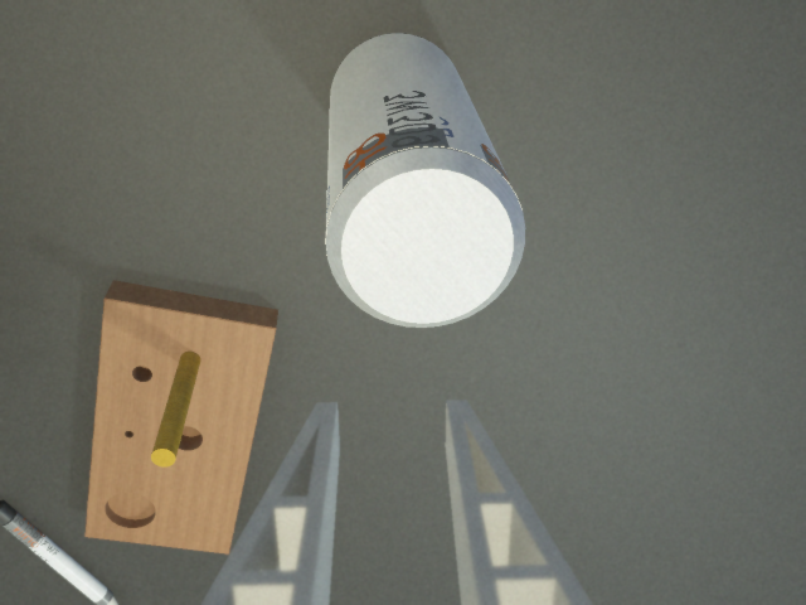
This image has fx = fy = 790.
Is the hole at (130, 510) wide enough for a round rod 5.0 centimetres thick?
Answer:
nope
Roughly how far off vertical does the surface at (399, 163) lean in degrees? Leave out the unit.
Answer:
45
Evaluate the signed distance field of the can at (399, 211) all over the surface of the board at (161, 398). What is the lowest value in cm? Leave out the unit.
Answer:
8.6
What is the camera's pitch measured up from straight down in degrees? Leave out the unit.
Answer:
31
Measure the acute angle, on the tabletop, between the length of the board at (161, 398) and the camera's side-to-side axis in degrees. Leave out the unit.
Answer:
75
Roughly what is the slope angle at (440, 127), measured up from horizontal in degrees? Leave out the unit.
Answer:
90
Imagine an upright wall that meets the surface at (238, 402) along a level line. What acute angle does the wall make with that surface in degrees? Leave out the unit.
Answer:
90
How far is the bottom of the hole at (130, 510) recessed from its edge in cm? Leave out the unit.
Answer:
0.6
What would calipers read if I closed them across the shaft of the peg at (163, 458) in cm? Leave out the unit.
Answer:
0.9
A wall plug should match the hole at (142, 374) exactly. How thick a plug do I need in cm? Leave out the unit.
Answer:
0.9
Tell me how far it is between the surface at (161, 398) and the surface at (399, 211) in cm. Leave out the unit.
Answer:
21.4
